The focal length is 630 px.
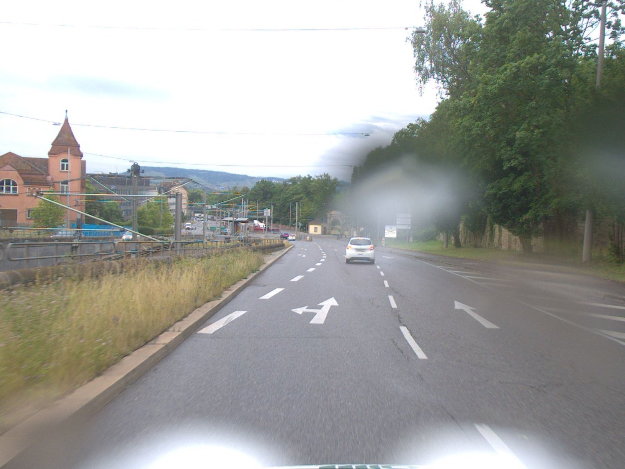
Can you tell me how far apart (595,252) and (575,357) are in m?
27.8

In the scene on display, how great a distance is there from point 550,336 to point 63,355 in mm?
7458

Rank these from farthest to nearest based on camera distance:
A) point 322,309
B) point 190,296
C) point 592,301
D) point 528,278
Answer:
point 528,278, point 592,301, point 322,309, point 190,296

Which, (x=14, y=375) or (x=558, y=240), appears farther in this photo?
(x=558, y=240)

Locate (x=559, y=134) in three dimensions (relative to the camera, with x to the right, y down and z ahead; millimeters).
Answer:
(11552, -4444, 29087)

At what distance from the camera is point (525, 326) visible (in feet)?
37.6

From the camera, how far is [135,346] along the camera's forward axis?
7.91 meters

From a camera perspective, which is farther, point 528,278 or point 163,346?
point 528,278

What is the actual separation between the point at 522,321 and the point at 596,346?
2795mm

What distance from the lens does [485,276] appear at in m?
27.0

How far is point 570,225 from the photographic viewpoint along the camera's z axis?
121ft

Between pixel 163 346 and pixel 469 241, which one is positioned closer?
pixel 163 346

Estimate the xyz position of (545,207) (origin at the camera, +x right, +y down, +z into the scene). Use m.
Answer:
(12.54, -1.40, 33.49)

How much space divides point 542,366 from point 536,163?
27.6 metres

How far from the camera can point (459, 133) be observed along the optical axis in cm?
3596

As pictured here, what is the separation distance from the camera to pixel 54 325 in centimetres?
695

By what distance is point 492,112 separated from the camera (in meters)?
33.6

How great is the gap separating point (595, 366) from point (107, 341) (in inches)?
233

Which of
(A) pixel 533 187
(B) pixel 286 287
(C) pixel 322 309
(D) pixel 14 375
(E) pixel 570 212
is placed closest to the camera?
(D) pixel 14 375

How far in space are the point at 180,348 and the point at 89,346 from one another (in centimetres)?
238

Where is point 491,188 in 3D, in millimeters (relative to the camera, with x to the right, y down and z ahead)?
(10840, -2626, 37692)

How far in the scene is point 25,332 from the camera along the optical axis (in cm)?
675

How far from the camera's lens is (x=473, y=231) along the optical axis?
53.9 m
